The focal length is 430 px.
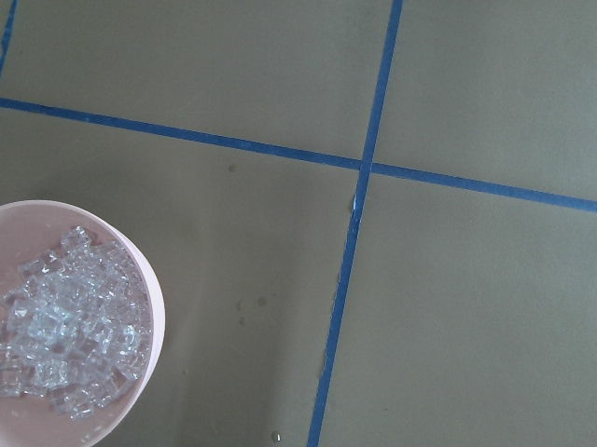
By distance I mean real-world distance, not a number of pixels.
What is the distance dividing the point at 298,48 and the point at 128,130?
194 millimetres

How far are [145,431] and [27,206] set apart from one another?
236 mm

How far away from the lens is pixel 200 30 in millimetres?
447

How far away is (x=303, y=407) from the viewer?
40.6cm

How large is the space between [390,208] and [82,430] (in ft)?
1.10

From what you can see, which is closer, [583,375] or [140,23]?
[583,375]

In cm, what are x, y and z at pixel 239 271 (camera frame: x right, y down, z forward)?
(-5.9, 4.8, 42.1)

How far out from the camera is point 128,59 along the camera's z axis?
0.45 metres

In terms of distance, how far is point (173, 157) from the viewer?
43.7cm

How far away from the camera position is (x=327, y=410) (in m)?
0.40

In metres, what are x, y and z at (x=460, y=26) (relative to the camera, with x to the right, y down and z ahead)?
(0.160, -0.195, 0.428)

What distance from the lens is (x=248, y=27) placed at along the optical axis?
44.4 centimetres

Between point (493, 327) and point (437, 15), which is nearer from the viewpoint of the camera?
point (493, 327)

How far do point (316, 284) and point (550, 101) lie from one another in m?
0.29

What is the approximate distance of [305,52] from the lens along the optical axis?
1.434 feet

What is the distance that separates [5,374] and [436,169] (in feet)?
1.44

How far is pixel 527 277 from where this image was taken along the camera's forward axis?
1.320ft

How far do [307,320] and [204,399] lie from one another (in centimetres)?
12.4

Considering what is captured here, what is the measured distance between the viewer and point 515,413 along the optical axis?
0.39m

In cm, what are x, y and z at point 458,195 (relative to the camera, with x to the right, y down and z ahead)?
(15.2, -2.6, 41.4)

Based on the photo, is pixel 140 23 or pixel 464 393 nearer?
pixel 464 393
